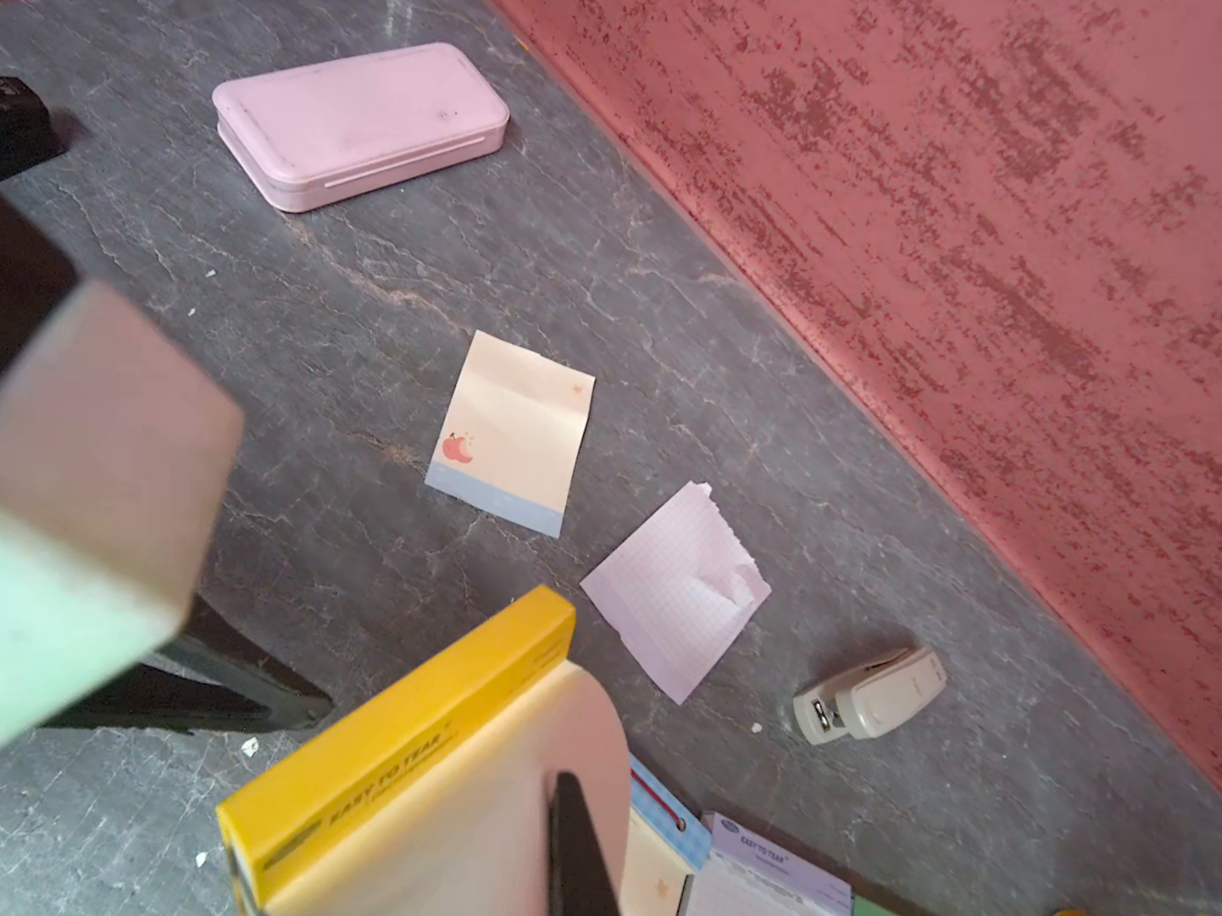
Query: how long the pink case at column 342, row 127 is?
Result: Roughly 8.0 in.
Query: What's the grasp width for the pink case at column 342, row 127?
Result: Roughly 3.9 in.
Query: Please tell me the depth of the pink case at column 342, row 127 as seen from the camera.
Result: Roughly 15.3 in.
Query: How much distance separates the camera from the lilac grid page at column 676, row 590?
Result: Roughly 14.4 in.
